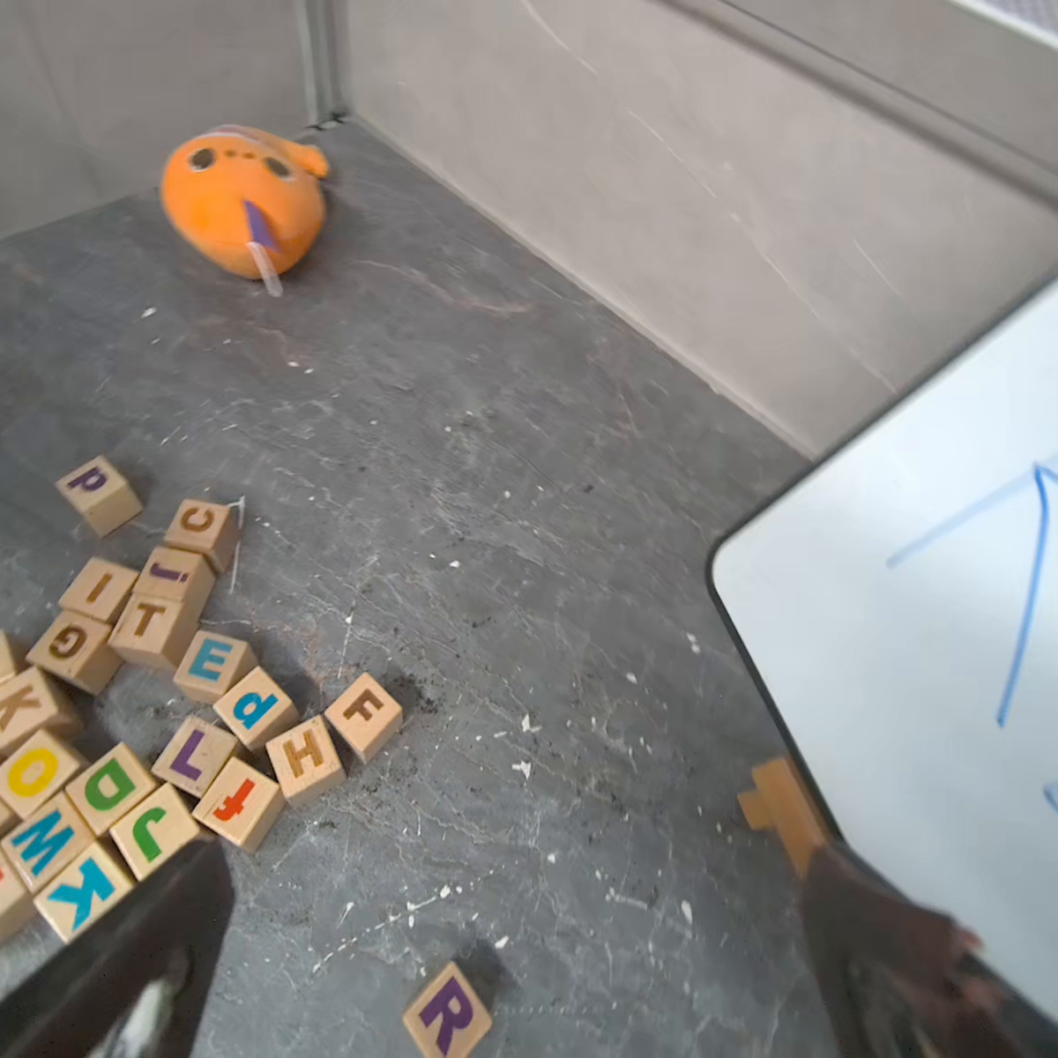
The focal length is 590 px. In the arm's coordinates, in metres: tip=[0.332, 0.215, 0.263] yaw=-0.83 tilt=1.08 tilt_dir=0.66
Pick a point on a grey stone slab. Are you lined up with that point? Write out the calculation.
Grey stone slab: at (493, 479)
Spot straight below the gripper: (451, 939)
Gap right in the picture ≈ 0.008 m
Gap up in the picture ≈ 0.272 m
Picture right, in the arm's axes = (cos(yaw), sin(yaw)) = (cos(-0.83), sin(-0.83)) = (0.675, -0.738)
Picture up, in the arm's axes = (-sin(yaw), cos(yaw)) = (0.738, 0.675)
Move = gap right × picture right + gap up × picture up = 0.008 × (0.675, -0.738) + 0.272 × (0.738, 0.675) = (0.206, 0.178) m
Goal = tip + move = (0.332, 0.215) + (0.206, 0.178) = (0.538, 0.393) m
Length of the move = √(0.206² + 0.178²) = 0.272 m
Lined up (within 0.02 m)? 0.272 ≥ 0.02, so no
